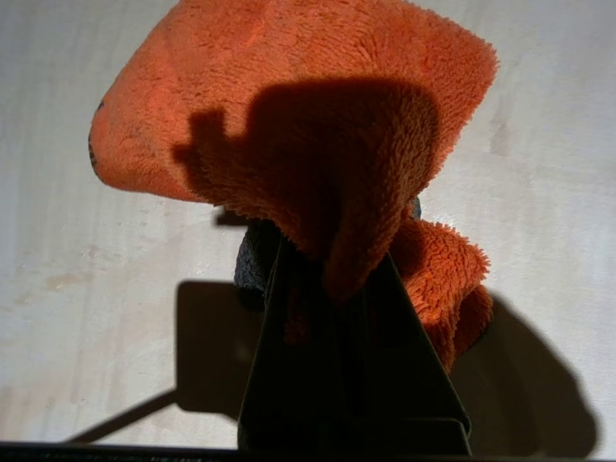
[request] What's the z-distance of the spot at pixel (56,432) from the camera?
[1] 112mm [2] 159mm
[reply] [2]
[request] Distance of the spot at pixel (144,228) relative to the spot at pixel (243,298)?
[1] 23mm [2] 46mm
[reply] [2]
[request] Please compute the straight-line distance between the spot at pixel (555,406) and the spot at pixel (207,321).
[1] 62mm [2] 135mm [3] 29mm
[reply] [2]
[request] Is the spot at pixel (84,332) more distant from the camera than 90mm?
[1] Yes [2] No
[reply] [1]
